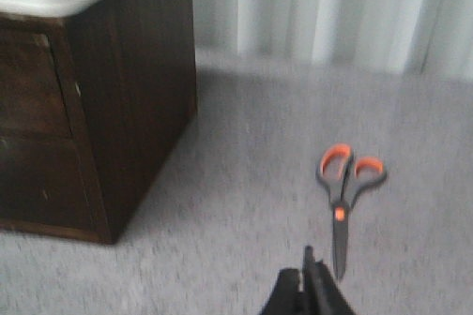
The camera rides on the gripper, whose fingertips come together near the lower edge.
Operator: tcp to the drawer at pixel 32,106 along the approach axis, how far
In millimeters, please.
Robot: About 216 millimeters along the axis.
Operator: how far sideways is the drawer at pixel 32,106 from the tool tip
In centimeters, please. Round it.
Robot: 19 centimeters left or so.
